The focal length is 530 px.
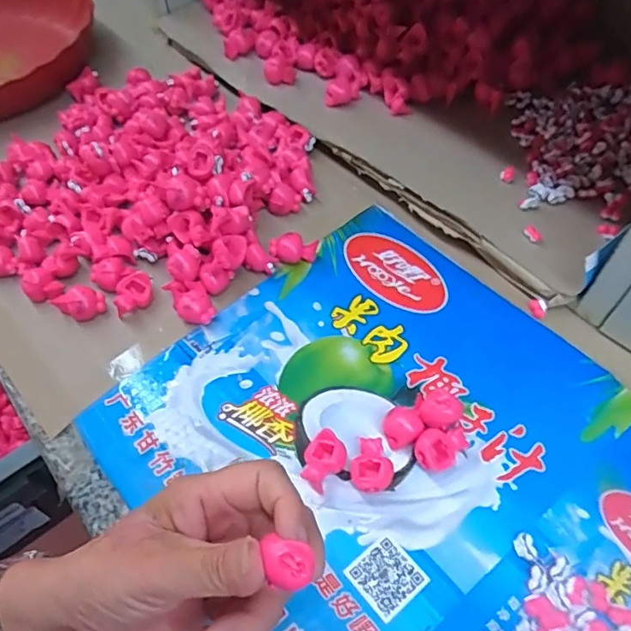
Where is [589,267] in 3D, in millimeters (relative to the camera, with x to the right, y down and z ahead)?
(182, -31, 363)

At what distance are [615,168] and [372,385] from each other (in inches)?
10.87

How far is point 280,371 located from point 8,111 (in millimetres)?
406

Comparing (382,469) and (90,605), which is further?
(382,469)

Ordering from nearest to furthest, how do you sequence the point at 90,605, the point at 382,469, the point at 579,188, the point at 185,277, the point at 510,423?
the point at 90,605 → the point at 382,469 → the point at 510,423 → the point at 185,277 → the point at 579,188

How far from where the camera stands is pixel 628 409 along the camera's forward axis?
13.58 inches

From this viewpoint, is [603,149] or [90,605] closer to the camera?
[90,605]

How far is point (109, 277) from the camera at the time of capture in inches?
15.62

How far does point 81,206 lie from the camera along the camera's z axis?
0.433 metres

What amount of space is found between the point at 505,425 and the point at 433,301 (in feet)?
0.349

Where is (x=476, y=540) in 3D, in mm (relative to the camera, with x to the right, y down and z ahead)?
(94, 131, 302)

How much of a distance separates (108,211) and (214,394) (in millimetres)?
179

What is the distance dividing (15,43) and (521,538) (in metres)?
0.735

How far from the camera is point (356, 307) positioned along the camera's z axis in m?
0.400

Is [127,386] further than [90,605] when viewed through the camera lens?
Yes

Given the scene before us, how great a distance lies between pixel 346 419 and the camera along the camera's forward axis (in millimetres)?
343

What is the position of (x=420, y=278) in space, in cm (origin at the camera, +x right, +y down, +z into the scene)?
(8.1, -2.8, 41.6)

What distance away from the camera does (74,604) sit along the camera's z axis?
0.219 meters

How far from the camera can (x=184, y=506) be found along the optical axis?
235mm

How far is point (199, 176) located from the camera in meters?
0.417

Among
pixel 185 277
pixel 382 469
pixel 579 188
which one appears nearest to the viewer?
pixel 382 469

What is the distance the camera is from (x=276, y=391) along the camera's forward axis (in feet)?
1.179

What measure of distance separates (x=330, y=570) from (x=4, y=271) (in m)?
0.336
